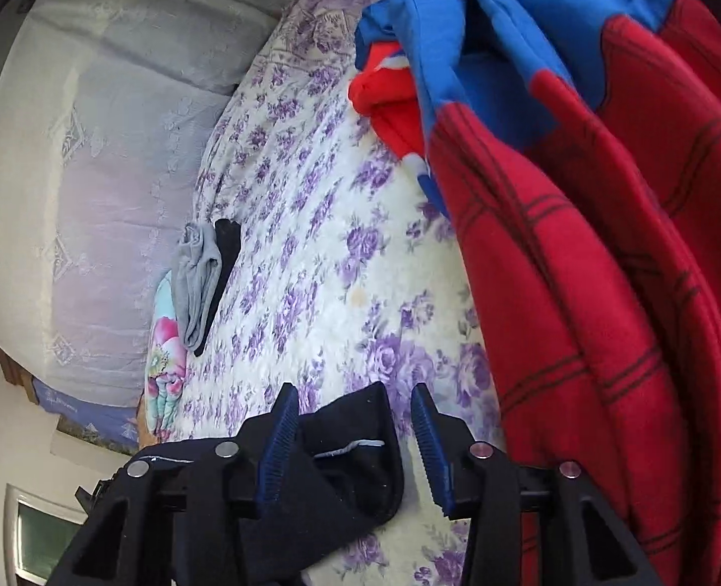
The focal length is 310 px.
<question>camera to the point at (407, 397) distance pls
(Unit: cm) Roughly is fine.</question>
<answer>13 cm.</answer>
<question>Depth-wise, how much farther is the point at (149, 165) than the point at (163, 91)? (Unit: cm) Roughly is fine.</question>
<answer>13 cm.</answer>
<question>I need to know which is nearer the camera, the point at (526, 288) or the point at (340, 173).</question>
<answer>The point at (526, 288).</answer>
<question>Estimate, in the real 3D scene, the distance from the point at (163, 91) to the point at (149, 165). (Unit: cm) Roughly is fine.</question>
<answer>23 cm.</answer>
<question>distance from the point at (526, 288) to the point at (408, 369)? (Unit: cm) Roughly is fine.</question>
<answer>8 cm.</answer>
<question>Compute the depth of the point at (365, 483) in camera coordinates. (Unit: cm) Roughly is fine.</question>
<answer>12 cm.</answer>
